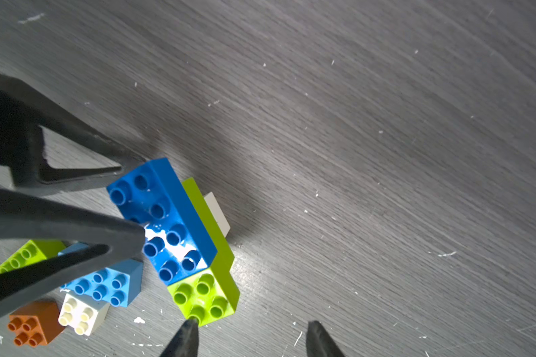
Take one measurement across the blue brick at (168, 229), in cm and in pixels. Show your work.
True size ≈ 6.0 cm
Edge pixels: (134, 170), (193, 273)
Size in the image = √((193 − 134)² + (273 − 170)²) = 119 px
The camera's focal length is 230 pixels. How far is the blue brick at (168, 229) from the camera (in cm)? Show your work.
Distance from the camera = focal length × true size ÷ size in the image = 230 × 6.0 ÷ 119 = 11.6 cm
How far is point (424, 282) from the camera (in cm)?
17.5
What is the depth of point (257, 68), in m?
0.151
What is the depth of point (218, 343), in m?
0.214
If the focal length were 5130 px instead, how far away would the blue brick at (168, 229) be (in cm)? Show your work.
Distance from the camera = focal length × true size ÷ size in the image = 5130 × 6.0 ÷ 119 = 258.7 cm
